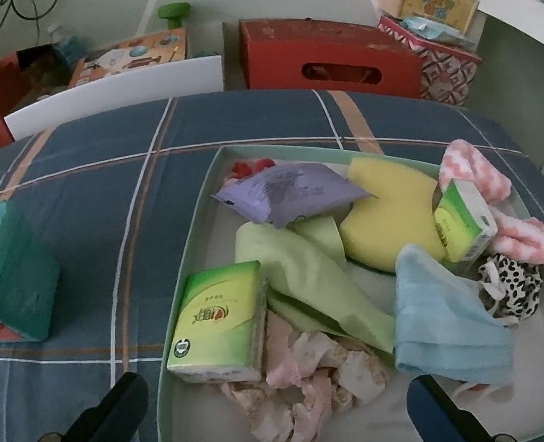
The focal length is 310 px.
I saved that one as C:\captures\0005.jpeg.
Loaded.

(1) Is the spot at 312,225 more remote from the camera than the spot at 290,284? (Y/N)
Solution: Y
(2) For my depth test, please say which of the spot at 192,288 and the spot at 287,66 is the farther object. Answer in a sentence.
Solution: Depth comparison of the spot at 192,288 and the spot at 287,66: the farther is the spot at 287,66.
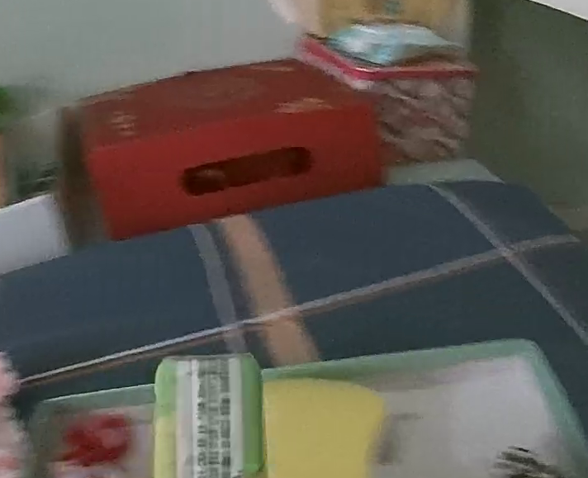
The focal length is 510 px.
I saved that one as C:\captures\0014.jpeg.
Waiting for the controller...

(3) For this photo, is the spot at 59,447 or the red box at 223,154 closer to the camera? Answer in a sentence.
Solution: Comparing how far the spot at 59,447 and the red box at 223,154 are from the camera, the nearer is the spot at 59,447.
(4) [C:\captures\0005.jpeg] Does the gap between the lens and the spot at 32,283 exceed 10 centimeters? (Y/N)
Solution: Y
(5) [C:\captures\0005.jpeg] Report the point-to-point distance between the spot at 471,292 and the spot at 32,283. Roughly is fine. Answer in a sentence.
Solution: From the spot at 471,292 to the spot at 32,283 it is 29 centimeters.
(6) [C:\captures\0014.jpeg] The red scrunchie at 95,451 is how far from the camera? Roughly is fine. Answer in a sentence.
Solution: The camera sees the red scrunchie at 95,451 at a depth of 23 centimeters.
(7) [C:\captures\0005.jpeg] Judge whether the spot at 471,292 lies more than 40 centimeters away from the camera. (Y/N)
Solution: N
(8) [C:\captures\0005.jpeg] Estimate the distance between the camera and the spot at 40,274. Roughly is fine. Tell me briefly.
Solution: The scene depth at the spot at 40,274 is 18 centimeters.
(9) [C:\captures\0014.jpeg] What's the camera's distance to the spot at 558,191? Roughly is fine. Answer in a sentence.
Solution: The distance between the lens and the spot at 558,191 is 115 centimeters.
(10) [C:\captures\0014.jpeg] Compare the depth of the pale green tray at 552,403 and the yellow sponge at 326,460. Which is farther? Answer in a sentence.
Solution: Between the pale green tray at 552,403 and the yellow sponge at 326,460, the more distant from the lens is the pale green tray.
